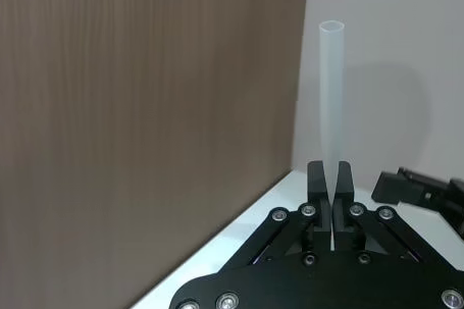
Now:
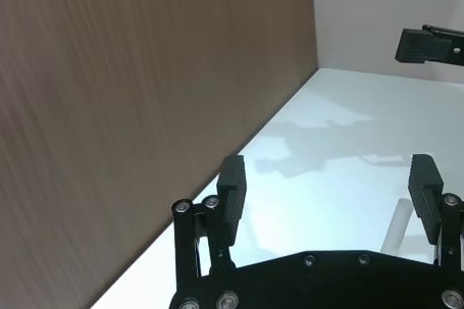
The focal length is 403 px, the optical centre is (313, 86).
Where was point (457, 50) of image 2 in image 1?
[428, 195]
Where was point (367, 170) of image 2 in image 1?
hidden
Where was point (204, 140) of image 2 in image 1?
[164, 234]
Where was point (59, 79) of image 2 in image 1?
[38, 158]
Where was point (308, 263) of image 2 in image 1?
on the gripper
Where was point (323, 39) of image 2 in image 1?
[300, 143]
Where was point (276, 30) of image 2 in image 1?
[257, 129]
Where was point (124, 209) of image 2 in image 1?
[63, 304]
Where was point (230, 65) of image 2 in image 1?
[206, 160]
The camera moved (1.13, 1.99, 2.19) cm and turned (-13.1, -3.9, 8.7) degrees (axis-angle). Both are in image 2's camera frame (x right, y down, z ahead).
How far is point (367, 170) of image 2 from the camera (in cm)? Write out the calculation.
Match in image 1: hidden, so can't triangulate
Depth by eye ≈ 53.6 cm
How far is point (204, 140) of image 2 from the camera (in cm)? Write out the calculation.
Match in image 1: (164, 234)
Lens distortion: small
Corrected for the turn = (164, 234) rotated by (13.1, 3.9, -8.7) degrees = (217, 151)
Shift in x = 217 - 204 = 13 px
Pixels from centre = 217 - 313 = -96 px
Depth = (focal length × move right - pixels from centre × move ahead) / shift = (403 × 1.13 - (-96) × 2.19) / 13 = (455.39 - (-210.24)) / 13 = 665.63 / 13 = 51.2 cm
